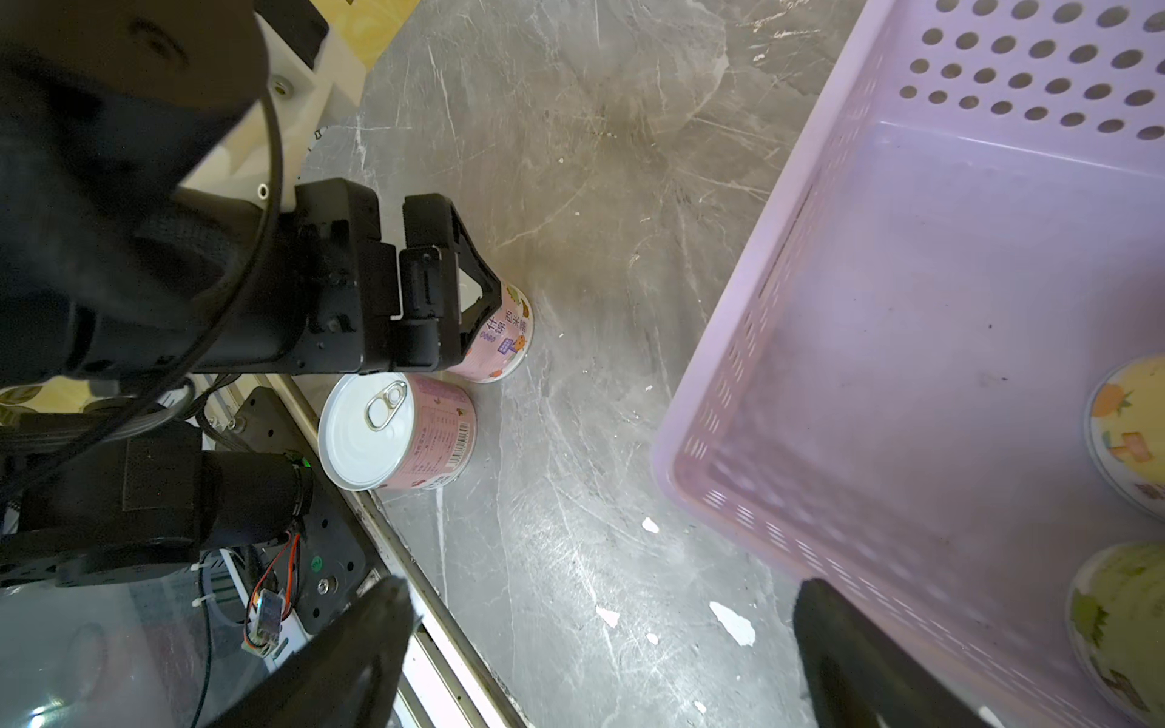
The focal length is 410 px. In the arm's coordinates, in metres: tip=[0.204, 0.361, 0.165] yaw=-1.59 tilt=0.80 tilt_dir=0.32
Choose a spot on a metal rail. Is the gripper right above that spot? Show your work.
Metal rail: at (404, 554)
Where the gripper would land: (681, 535)
Error right in the image ~ -0.197 m
Error up in the image ~ -0.020 m
Image right, in the arm's axes = (cos(yaw), sin(yaw)) = (cos(-1.59), sin(-1.59)) = (-0.019, -1.000)
Image up, in the arm's axes = (-sin(yaw), cos(yaw)) = (1.000, -0.019)
Move = error right * image right + error up * image up = -0.197 * (-0.019, -1.000) + (-0.020) * (1.000, -0.019) = (-0.016, 0.197) m
Target = tip + move = (0.204, 0.361) + (-0.016, 0.197) = (0.188, 0.558) m
Distance to move = sqrt((-0.016)**2 + 0.197**2) = 0.198 m
Lined up (within 0.02 m)? 0.198 >= 0.02, so no
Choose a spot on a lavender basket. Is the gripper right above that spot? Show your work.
Lavender basket: at (787, 316)
Where the gripper would land: (681, 535)
Error right in the image ~ 0.069 m
Error up in the image ~ 0.119 m
Image right, in the arm's axes = (cos(yaw), sin(yaw)) = (cos(-1.59), sin(-1.59)) = (-0.019, -1.000)
Image up, in the arm's axes = (-sin(yaw), cos(yaw)) = (1.000, -0.019)
Move = error right * image right + error up * image up = 0.069 * (-0.019, -1.000) + 0.119 * (1.000, -0.019) = (0.118, -0.071) m
Target = tip + move = (0.204, 0.361) + (0.118, -0.071) = (0.322, 0.290) m
Distance to move = sqrt(0.118**2 + (-0.071)**2) = 0.138 m
Lined up (within 0.02 m)? 0.138 >= 0.02, so no
